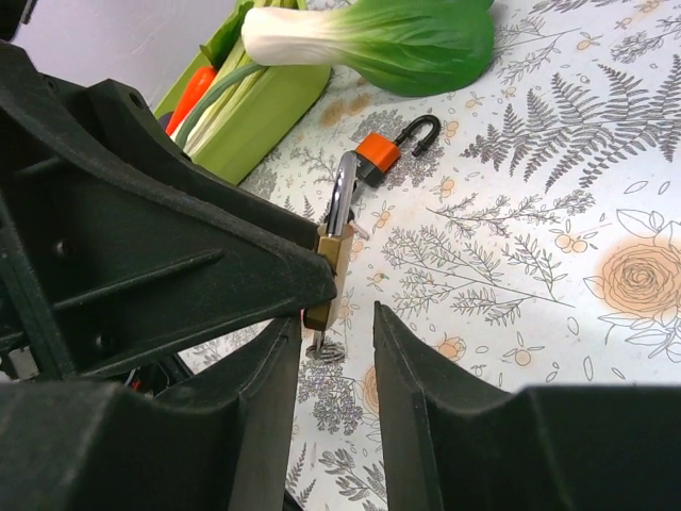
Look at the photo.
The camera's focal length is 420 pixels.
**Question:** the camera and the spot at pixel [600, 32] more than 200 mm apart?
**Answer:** yes

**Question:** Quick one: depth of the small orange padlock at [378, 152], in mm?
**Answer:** About 378 mm.

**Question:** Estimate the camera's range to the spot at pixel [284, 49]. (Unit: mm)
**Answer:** About 400 mm from the camera.

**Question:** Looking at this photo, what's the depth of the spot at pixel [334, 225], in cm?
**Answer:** The depth is 13.1 cm.

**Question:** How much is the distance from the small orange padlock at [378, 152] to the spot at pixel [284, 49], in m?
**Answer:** approx 0.139 m

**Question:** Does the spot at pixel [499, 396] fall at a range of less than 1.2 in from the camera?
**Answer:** no

